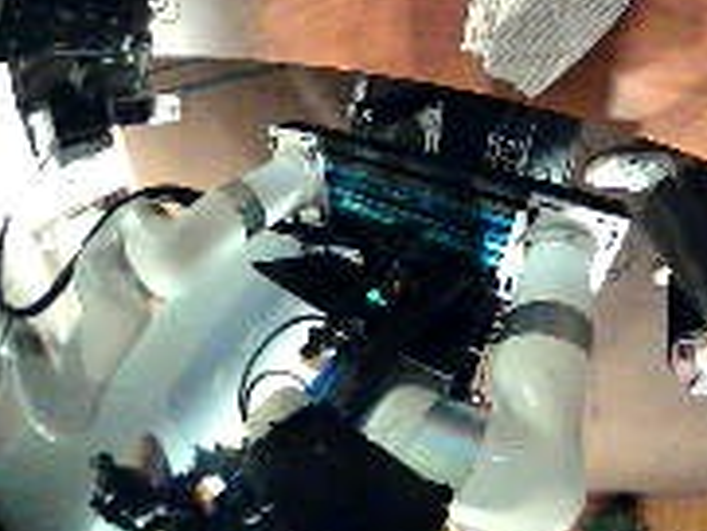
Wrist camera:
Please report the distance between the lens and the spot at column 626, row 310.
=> 0.974 metres
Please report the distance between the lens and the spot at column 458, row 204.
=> 0.384 metres
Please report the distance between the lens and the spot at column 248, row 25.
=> 0.345 metres
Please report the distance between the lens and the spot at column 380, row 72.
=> 0.274 metres
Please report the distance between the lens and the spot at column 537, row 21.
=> 0.152 metres
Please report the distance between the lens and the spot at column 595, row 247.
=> 0.287 metres
